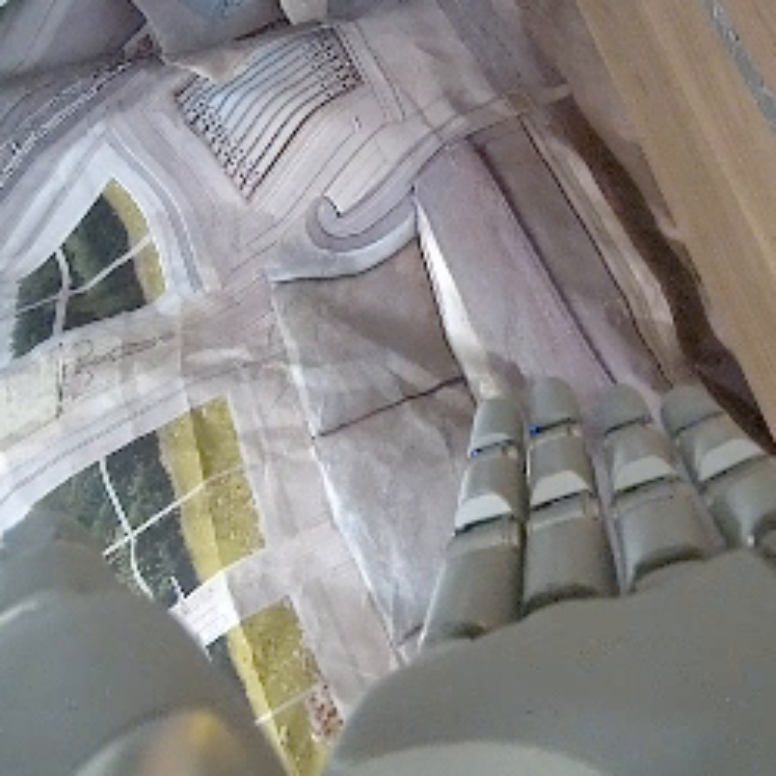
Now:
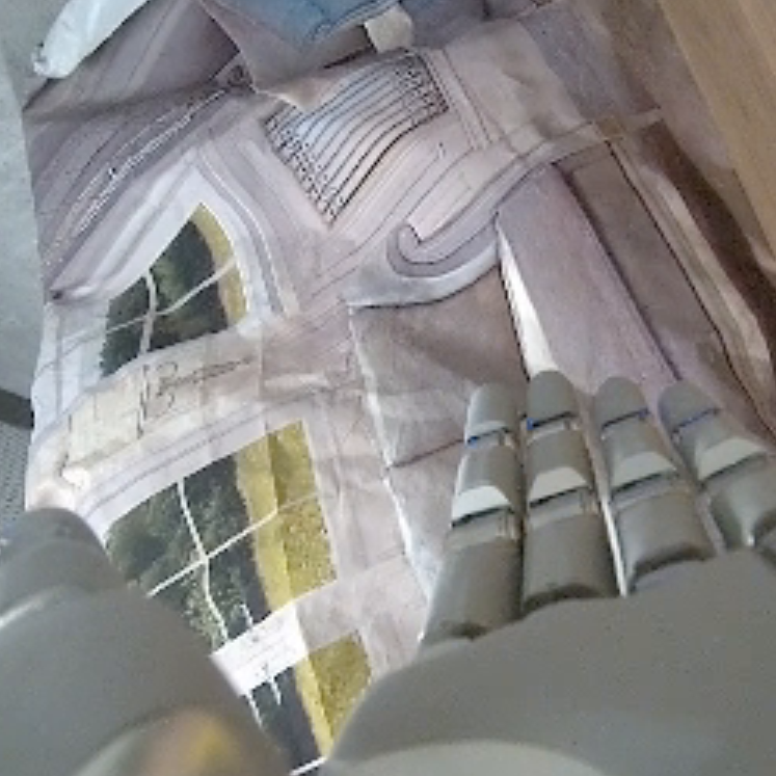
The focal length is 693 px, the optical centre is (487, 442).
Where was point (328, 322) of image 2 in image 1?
[249, 297]
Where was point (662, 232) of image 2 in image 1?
[571, 203]
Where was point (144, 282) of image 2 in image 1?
[55, 260]
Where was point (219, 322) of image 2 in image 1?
[136, 300]
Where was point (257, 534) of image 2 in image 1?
[183, 508]
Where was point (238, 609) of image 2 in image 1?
[167, 582]
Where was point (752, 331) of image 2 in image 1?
[657, 297]
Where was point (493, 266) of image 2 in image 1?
[412, 238]
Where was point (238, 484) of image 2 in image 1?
[162, 460]
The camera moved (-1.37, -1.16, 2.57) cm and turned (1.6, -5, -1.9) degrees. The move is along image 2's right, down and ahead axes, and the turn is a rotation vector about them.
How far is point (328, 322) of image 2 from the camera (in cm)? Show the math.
In image 1: (249, 297)
Lens distortion: small, but non-square pixels can throw off triangulation
Estimated depth ≈ 72.1 cm
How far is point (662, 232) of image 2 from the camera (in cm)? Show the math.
In image 1: (571, 203)
Lens distortion: small, but non-square pixels can throw off triangulation
Estimated depth ≈ 61.2 cm
